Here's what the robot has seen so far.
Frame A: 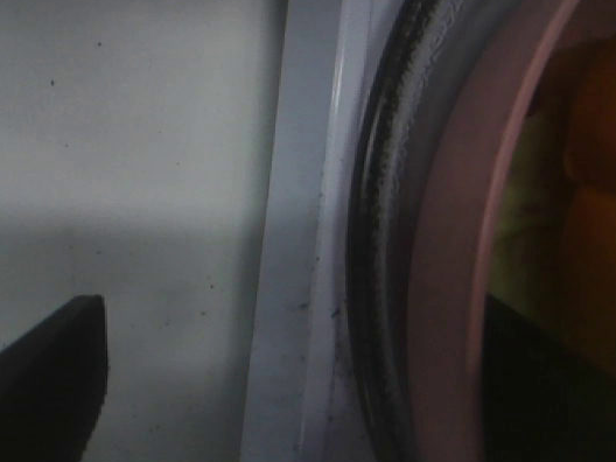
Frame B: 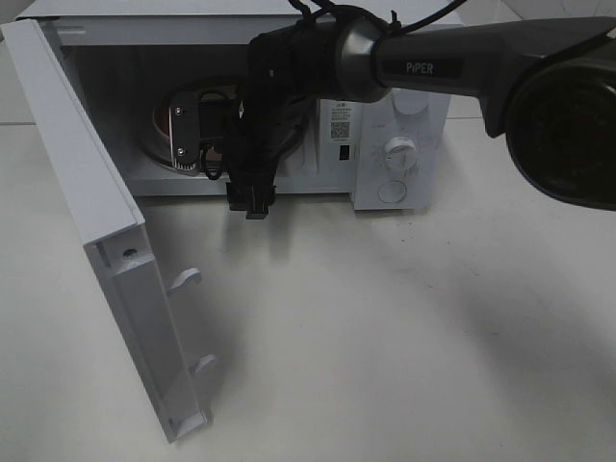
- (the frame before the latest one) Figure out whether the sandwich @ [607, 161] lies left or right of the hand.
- Right
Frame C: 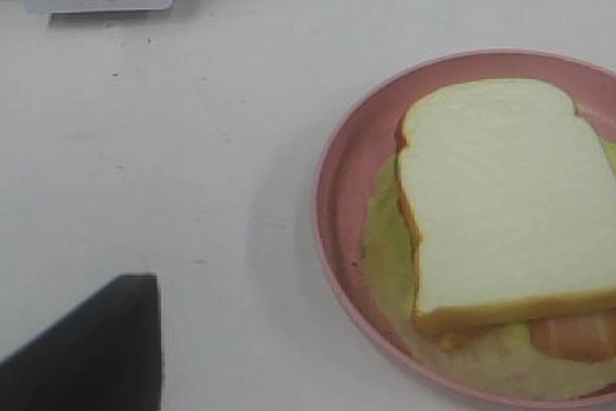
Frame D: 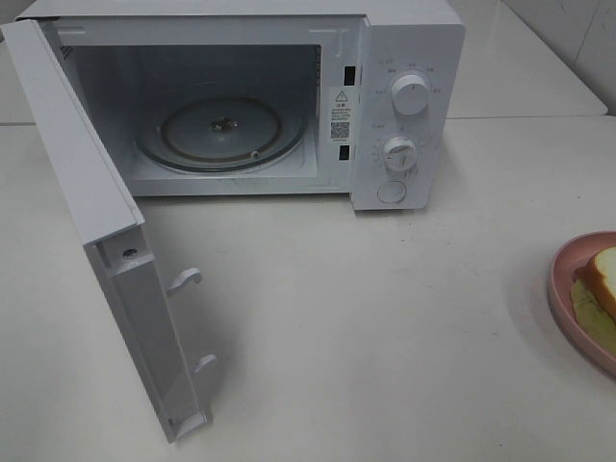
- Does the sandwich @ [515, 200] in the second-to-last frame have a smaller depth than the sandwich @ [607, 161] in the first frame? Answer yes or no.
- No
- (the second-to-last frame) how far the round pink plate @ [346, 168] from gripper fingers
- 0.315 metres
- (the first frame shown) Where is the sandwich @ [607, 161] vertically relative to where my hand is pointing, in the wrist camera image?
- 0.031 metres up
